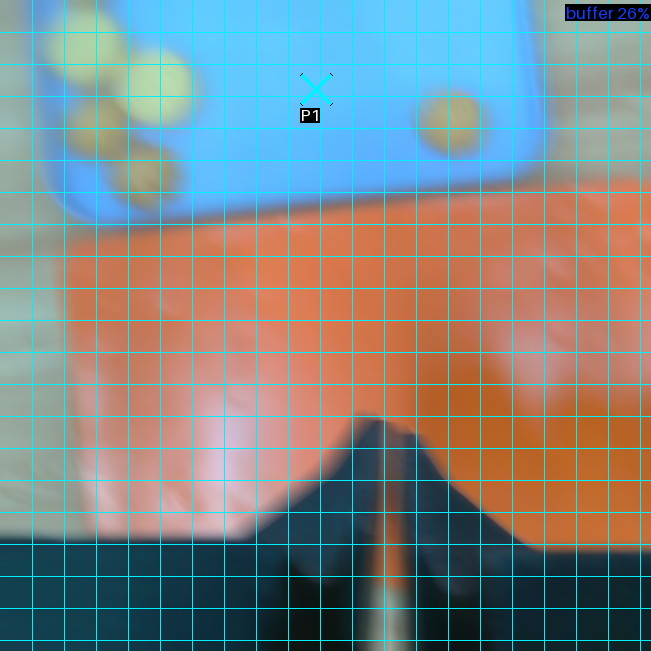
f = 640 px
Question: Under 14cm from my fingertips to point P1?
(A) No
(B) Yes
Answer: A

